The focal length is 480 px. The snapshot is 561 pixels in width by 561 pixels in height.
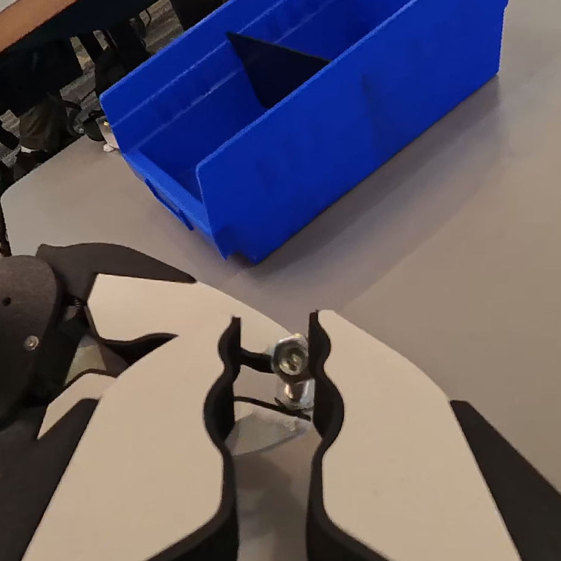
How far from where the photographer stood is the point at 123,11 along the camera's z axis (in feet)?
2.362

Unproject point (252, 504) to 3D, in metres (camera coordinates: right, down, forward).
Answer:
(-0.016, 0.128, 0.255)

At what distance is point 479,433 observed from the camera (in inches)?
3.28

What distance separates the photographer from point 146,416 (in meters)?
0.086

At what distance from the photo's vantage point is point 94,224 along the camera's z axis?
1.757ft

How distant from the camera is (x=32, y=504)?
0.068 meters

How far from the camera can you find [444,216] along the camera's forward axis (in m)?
0.353

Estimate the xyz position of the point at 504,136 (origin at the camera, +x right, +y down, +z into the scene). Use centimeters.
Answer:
(16.7, -10.2, 38.6)

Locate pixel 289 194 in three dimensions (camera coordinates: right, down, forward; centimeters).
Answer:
(0.6, -5.8, 37.2)

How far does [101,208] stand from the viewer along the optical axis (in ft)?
1.820

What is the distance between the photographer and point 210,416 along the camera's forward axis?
0.296 feet

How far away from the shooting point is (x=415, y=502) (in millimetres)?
69
